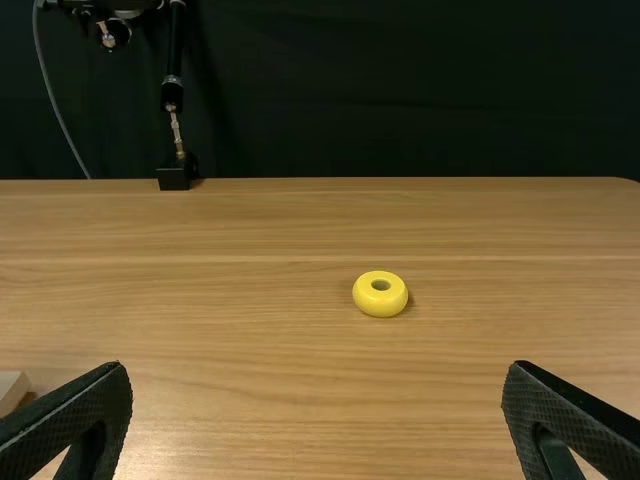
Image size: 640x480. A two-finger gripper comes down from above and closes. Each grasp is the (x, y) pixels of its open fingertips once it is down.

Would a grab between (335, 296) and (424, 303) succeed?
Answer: Yes

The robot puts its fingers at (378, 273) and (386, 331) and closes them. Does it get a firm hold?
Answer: Yes

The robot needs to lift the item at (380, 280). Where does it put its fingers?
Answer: [[341, 295], [418, 304]]

